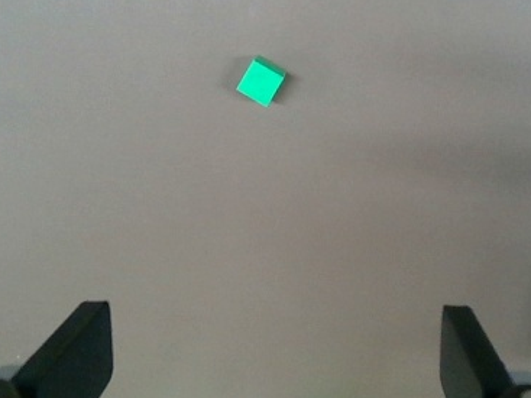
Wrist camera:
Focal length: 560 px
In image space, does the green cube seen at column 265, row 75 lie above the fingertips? Yes.
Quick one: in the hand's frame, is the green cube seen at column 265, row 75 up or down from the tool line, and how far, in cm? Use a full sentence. The up/down move of the end effector in its own frame that lines it up with the green cube seen at column 265, row 75 is 8.0 cm up.
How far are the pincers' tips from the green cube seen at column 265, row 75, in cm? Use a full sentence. Measured from the fingertips, the green cube seen at column 265, row 75 is 40.9 cm away.
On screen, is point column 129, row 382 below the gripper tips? Yes.
